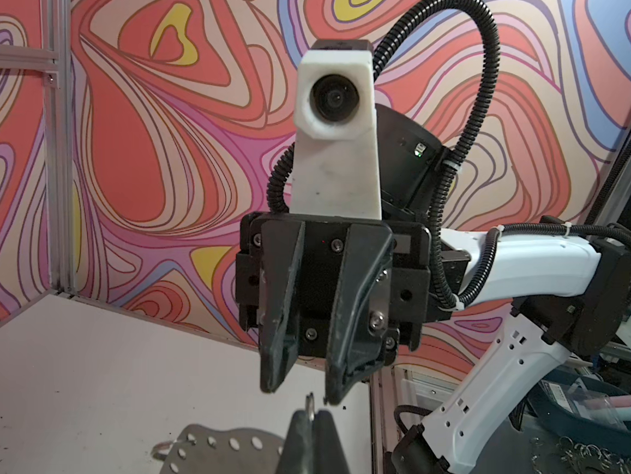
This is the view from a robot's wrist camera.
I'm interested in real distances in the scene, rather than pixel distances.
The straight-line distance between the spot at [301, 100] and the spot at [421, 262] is 106 mm.
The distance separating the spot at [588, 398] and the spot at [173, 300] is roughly 926 mm.
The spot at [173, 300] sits 835 mm from the camera.
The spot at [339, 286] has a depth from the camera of 162 mm.
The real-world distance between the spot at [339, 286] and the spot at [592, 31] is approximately 663 mm.
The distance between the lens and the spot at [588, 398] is 800 mm.
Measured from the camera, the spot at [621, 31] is 563 mm away.
